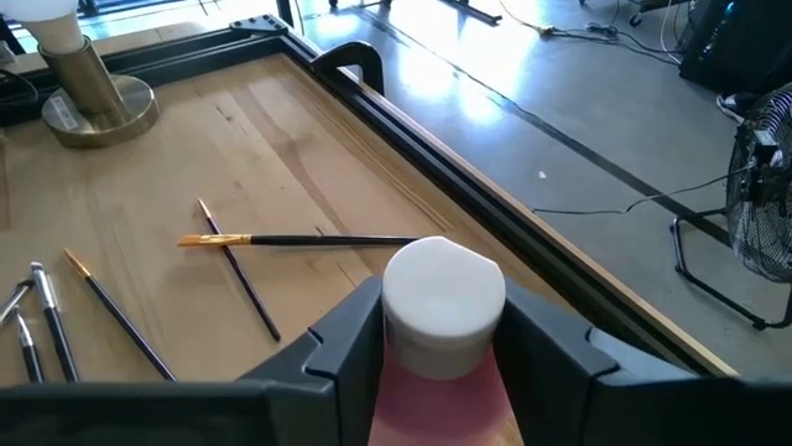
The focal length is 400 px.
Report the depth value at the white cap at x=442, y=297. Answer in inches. Somewhere near 3.3 in.
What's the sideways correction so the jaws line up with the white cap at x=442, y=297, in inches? Roughly 0.1 in to the left.
